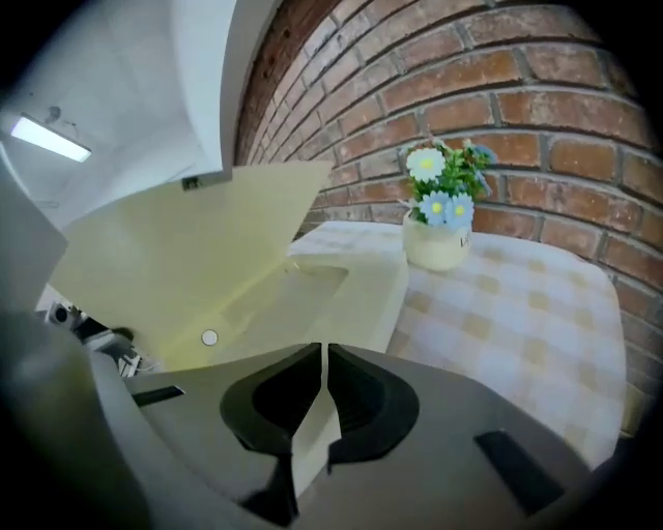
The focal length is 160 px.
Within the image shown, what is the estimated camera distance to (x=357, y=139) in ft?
0.987

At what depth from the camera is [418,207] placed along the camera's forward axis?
0.214 metres

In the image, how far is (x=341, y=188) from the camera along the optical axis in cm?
45.2

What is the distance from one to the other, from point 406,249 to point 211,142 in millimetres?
1498

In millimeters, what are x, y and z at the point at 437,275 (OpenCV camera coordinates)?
(163, 14, 208)

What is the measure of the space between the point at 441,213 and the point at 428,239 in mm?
70

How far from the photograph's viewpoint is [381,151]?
11.10 inches

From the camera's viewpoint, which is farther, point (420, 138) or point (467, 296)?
point (420, 138)

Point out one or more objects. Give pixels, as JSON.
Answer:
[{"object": "small stud", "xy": [209, 339]}]

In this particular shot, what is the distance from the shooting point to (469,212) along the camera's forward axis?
125 mm

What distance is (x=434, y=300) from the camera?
18.1 centimetres

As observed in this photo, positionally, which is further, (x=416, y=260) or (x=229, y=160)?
(x=229, y=160)

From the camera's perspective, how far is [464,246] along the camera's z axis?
19.0 centimetres

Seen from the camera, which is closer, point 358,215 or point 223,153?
point 358,215

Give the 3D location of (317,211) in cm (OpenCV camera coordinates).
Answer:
(-4.9, -23.2, 64.4)

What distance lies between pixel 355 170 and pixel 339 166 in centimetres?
6.2

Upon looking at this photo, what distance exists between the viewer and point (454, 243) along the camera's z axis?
0.608 ft

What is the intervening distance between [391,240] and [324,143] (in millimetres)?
332
